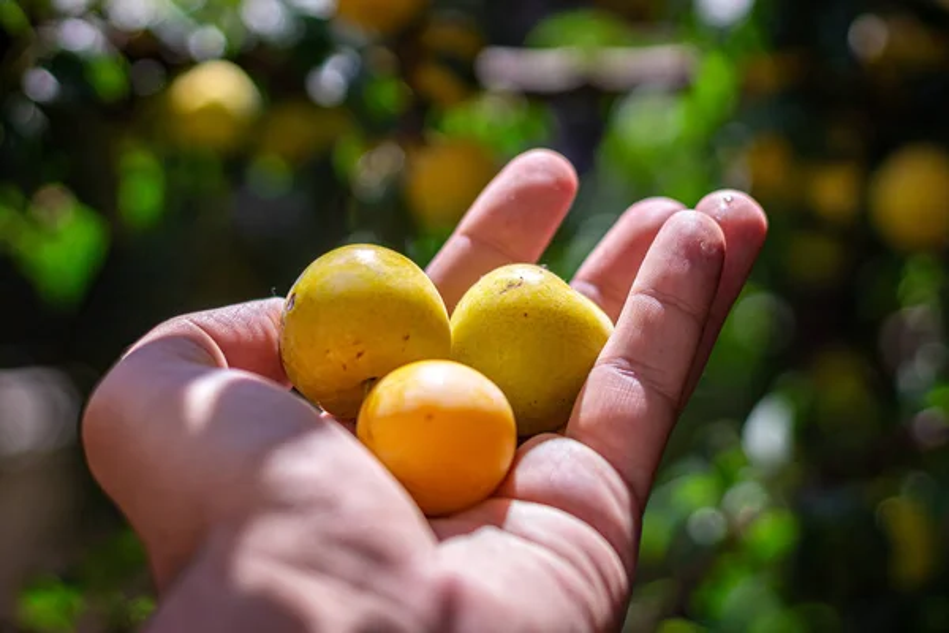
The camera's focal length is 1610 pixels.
(1) Judging by the image, how wide do you think the orange fruit near (440, 432) is, in centimetres?
Solution: 3.8 centimetres
(2) the depth at the yellow fruit near (359, 325), in centimetres?
Solution: 40.6 centimetres
(3) What's the grasp width for the yellow fruit near (359, 325), in centimetres?
Solution: 4.4 centimetres
